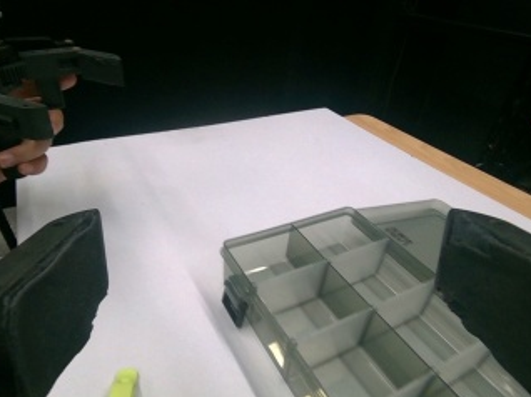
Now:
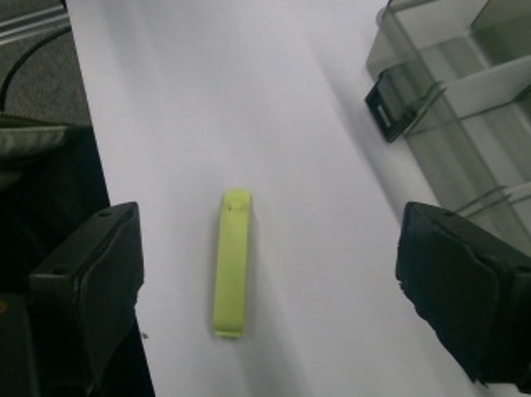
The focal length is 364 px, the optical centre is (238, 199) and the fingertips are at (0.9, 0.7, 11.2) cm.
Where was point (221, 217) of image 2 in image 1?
[110, 389]
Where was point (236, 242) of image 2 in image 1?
out of view
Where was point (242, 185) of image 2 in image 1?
[132, 367]
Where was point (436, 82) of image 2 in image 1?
[251, 283]
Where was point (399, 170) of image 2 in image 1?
[250, 350]
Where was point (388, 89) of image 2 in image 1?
[229, 290]
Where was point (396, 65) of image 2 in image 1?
[231, 276]
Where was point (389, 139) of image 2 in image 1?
[238, 324]
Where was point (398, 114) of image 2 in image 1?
[236, 305]
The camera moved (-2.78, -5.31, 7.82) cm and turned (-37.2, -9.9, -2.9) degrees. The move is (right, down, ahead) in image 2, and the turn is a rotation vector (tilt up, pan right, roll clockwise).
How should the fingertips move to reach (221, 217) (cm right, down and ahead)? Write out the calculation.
Same point in image 1: (110, 389)
Lens distortion: small
With the camera's turn undone = (110, 389) rotated by (37.2, 9.9, 2.9) degrees = (185, 130)
Shift in y = 130 - 217 = -87 px
Pixels from centre = 130 - 199 = -69 px
Depth = (focal length * move down - pixels from centre * move ahead) / shift = (364 * (-5.31) - (-69) * 7.82) / (-87) = (-1932.84 - (-539.58)) / (-87) = -1393.26 / (-87) = 16.0 cm
Right of the camera = (x - centre x) * depth / focal length = (221 - 238) * 16.0 / 364 = -0.7 cm
Down from the camera = (y - centre y) * depth / focal length = (217 - 199) * 16.0 / 364 = 0.8 cm
From the fingertips = (right, down, depth) - fingertips = (-0.7, 0.8, 16.0) - (0.9, 0.7, 11.2) = (-1.6, 0.1, 4.8) cm
Is that point where the fingertips would close? no
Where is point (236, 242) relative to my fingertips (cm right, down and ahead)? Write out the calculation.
Same point in image 1: out of view, so can't triangulate
Depth ~ 16.2 cm
Right of the camera = (x - centre x) * depth / focal length = (236 - 238) * 16.2 / 364 = -0.1 cm
Down from the camera = (y - centre y) * depth / focal length = (242 - 199) * 16.2 / 364 = 1.9 cm
From the fingertips = (right, down, depth) - fingertips = (-0.1, 1.9, 16.2) - (0.9, 0.7, 11.2) = (-1.0, 1.2, 5.0) cm
Is that point where the fingertips would close? no
